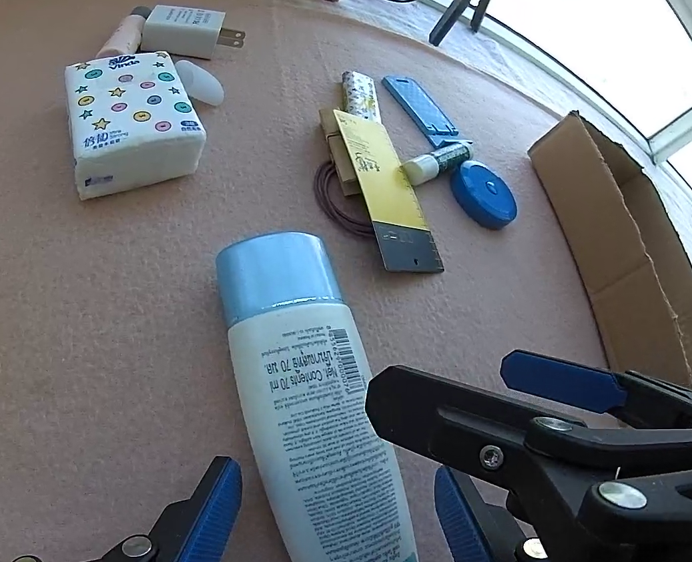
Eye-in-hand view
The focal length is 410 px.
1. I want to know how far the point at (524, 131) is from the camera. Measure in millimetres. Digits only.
376
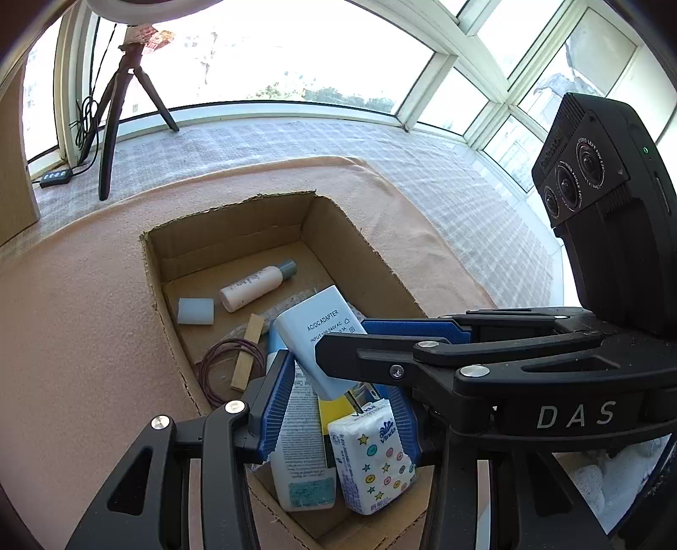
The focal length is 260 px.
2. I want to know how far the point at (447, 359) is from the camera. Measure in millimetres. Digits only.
67
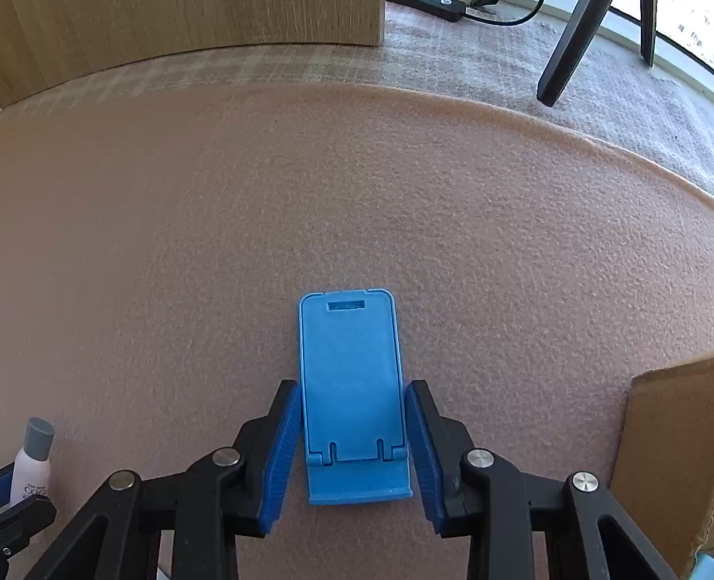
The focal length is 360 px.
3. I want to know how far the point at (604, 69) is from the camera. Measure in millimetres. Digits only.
193
